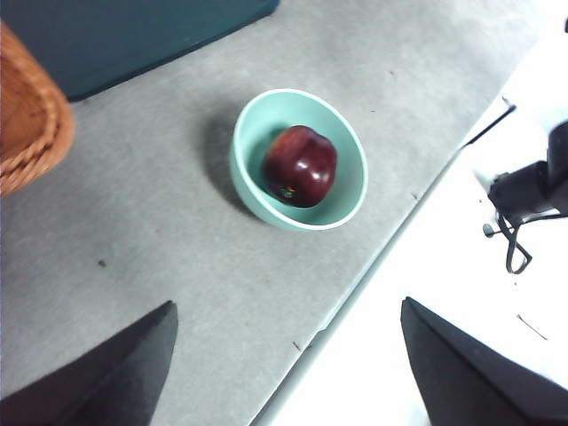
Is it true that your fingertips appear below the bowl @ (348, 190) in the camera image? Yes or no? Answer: yes
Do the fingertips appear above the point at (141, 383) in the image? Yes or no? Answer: yes
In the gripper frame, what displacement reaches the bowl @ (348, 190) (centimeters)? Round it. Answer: 5 cm to the right, 3 cm down, 23 cm forward
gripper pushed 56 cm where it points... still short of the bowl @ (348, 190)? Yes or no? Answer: no
